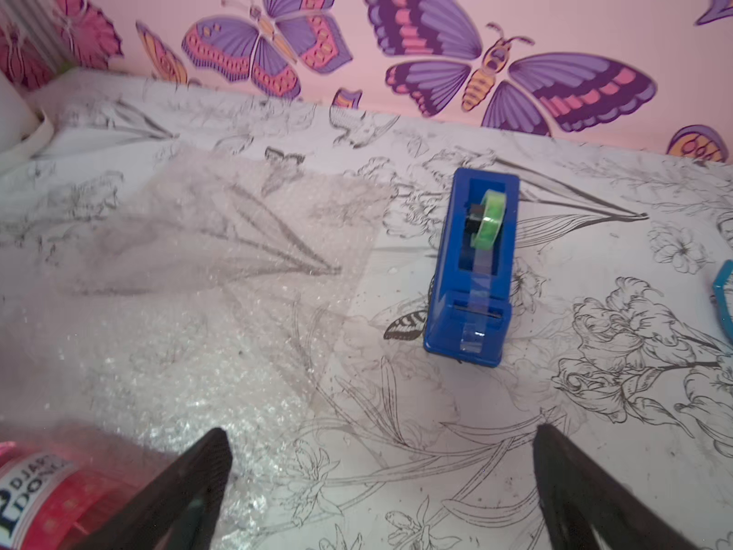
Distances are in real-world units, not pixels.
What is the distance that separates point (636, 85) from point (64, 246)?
27.04 inches

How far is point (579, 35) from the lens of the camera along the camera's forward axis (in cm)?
34.8

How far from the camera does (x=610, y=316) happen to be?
0.26 metres

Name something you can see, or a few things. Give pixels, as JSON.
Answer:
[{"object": "blue tape dispenser", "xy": [470, 266]}]

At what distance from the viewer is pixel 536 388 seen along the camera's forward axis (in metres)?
0.23

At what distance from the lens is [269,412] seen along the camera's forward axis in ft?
0.78

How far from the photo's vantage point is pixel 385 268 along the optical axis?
1.007 ft

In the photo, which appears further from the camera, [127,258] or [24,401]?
[127,258]

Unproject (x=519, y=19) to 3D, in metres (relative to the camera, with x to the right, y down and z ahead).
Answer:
(0.184, -0.285, 0.357)

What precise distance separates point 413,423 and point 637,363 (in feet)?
0.61

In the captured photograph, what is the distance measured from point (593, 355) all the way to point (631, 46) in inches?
13.51

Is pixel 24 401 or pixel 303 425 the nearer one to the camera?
pixel 303 425

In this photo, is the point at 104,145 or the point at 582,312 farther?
the point at 104,145

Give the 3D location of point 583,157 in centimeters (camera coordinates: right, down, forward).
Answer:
(27.8, -14.0, 38.0)

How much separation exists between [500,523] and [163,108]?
0.65 m

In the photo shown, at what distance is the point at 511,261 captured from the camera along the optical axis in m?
0.23

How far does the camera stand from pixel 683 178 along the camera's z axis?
13.65 inches

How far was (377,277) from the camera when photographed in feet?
0.99
